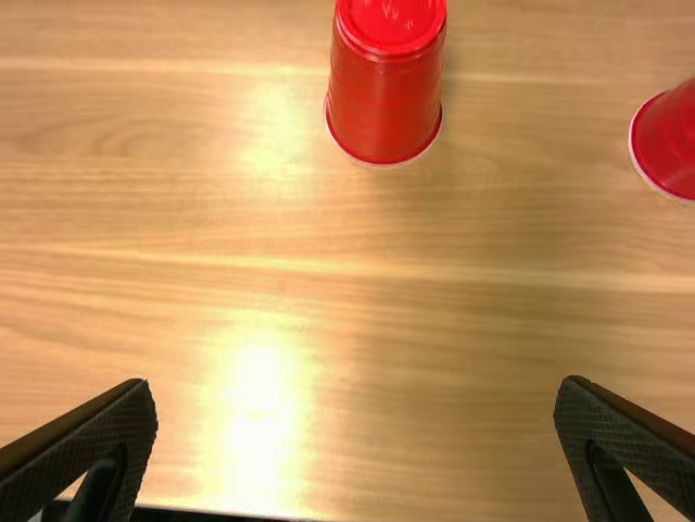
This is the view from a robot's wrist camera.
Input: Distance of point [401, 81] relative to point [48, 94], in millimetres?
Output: 310 mm
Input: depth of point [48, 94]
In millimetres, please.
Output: 358 mm
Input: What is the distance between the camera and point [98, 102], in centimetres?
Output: 35.6 cm
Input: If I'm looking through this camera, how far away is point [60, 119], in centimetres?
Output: 35.4 cm
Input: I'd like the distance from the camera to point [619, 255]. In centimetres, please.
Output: 32.2 cm
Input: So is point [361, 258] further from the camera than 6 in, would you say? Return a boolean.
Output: True
